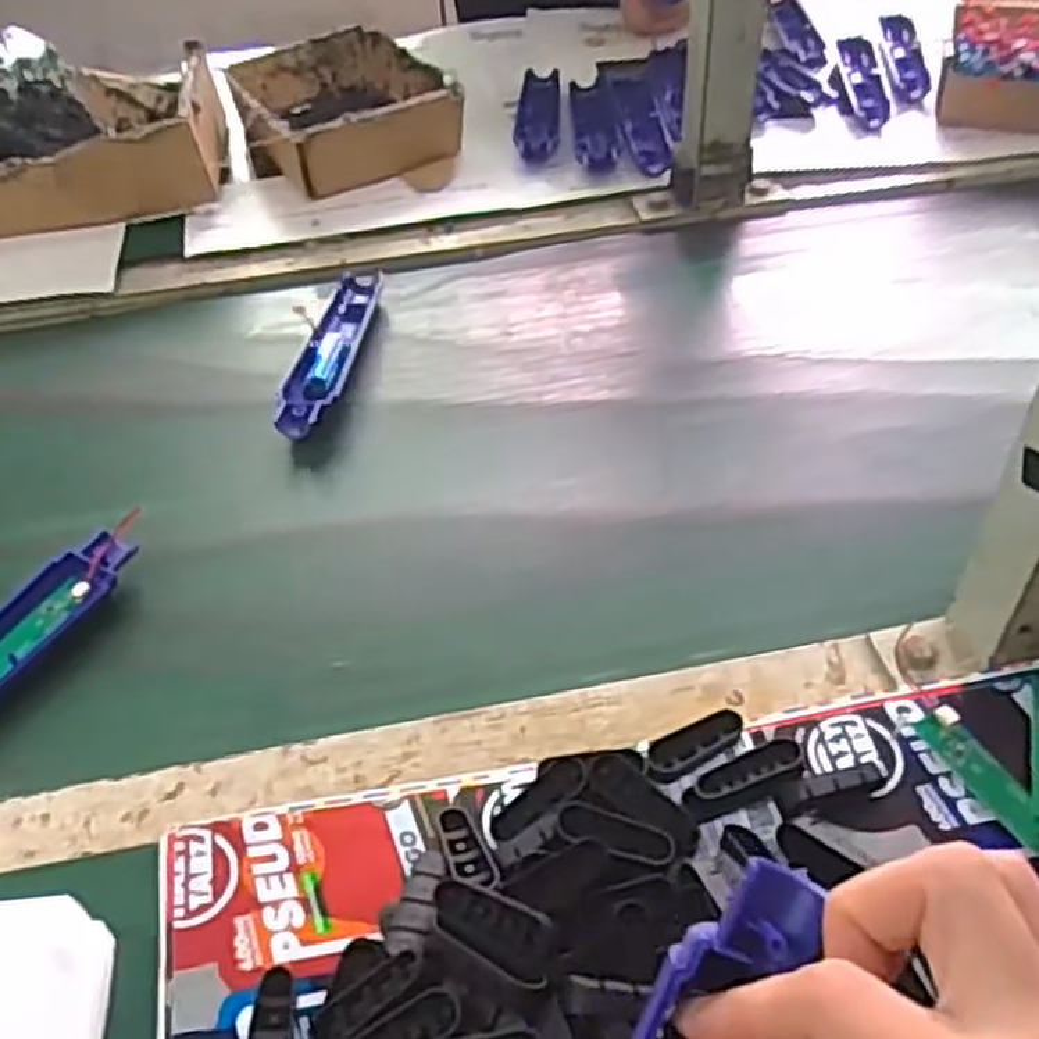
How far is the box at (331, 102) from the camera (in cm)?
90.3
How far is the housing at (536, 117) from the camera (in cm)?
91.9
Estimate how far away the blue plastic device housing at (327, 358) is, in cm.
70.2
